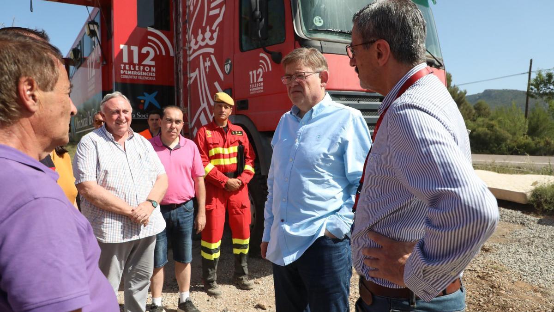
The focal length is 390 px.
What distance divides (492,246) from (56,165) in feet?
15.9

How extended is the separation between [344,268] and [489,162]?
14.1 metres

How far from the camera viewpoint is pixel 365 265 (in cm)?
138

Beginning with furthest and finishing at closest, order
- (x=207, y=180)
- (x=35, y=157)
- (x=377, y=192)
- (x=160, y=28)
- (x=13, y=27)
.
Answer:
(x=160, y=28), (x=207, y=180), (x=13, y=27), (x=377, y=192), (x=35, y=157)

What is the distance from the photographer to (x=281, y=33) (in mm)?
3824

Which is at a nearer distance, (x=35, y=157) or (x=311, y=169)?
(x=35, y=157)

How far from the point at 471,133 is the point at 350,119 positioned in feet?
83.1

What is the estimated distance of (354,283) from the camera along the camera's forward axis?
13.0 ft

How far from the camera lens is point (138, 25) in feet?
17.0

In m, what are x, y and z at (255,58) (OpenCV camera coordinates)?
(-0.22, -1.02, 4.09)

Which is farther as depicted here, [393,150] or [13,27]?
[13,27]

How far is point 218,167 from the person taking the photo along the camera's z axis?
4094mm

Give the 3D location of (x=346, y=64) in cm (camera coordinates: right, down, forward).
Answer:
(66, -87, 371)

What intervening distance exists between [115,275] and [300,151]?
1658 mm

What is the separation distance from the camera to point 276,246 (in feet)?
6.88

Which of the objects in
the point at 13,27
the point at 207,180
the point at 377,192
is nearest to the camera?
the point at 377,192

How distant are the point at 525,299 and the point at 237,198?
2.79 meters

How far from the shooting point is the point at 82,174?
104 inches

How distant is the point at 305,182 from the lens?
2.08 m

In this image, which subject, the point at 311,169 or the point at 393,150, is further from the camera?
the point at 311,169

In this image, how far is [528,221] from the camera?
18.9ft

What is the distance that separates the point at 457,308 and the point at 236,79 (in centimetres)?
351

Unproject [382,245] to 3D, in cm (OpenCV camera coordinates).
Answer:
(33, 28, 124)
